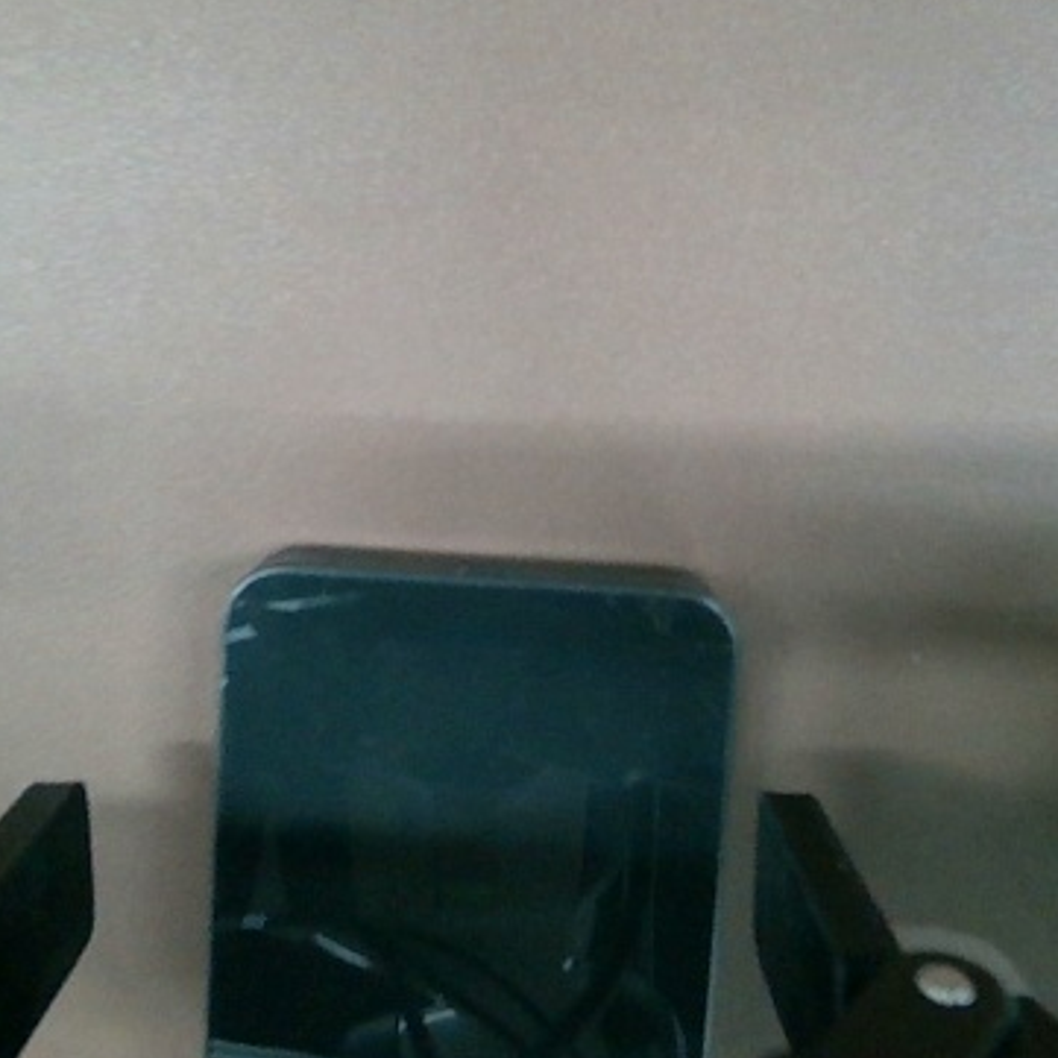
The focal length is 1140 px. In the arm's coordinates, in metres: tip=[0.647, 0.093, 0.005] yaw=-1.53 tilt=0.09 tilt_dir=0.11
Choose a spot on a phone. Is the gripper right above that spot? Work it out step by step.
Phone: pixel (473, 827)
Spot straight below the gripper: (433, 818)
Error right in the picture ≈ 0.006 m
Error up in the picture ≈ 0.001 m
Picture right, in the arm's axes = (cos(yaw), sin(yaw)) = (cos(-1.53), sin(-1.53)) = (0.041, -0.999)
Picture up, in the arm's axes = (-sin(yaw), cos(yaw)) = (0.999, 0.041)
Move = error right × picture right + error up × picture up = 0.006 × (0.041, -0.999) + 0.001 × (0.999, 0.041) = (0.001, -0.006) m
Target = tip + move = (0.647, 0.093) + (0.001, -0.006) = (0.648, 0.087) m
Distance to move = √(0.001² + (-0.006)²) = 0.006 m
Lined up (within 0.02 m)? 0.006 < 0.02, so yes
